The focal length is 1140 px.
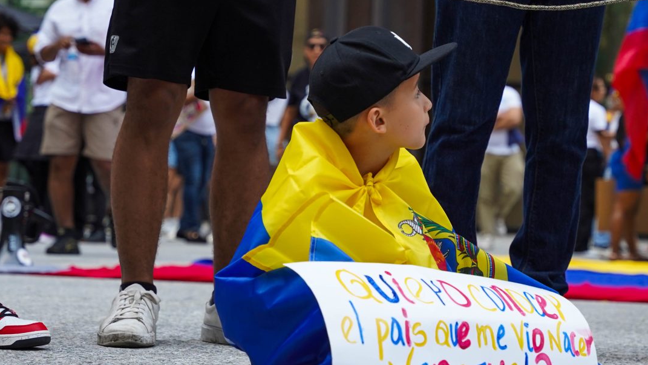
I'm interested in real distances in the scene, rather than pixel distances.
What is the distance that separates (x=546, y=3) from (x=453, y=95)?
359mm

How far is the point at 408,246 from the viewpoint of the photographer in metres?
2.20

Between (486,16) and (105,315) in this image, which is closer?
(486,16)

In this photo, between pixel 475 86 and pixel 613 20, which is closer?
pixel 475 86

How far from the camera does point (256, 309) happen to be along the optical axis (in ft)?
6.98

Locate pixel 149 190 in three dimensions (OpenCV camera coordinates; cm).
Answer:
(-44, 2, 288)

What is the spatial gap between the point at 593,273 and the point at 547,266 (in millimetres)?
3647

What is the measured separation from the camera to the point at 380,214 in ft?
7.30

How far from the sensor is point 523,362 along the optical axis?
2.07 meters

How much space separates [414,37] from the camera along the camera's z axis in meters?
11.0

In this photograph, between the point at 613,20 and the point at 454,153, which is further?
the point at 613,20

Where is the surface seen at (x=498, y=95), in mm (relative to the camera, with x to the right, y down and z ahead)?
(450, -223, 2923)

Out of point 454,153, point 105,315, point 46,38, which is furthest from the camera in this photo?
point 46,38

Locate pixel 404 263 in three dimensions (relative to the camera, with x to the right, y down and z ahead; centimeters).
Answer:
(15, 15, 218)

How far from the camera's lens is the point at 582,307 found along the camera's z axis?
4.53m

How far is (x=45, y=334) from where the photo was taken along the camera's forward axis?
2.58 m

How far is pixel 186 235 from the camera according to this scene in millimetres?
10033

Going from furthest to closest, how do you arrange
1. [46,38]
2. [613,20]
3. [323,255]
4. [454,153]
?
[613,20] > [46,38] > [454,153] > [323,255]

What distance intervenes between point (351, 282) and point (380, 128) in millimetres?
406

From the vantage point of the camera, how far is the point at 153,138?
286 cm

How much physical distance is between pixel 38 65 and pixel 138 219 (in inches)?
199

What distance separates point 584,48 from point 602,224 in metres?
8.27

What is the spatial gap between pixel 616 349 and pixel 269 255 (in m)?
1.30
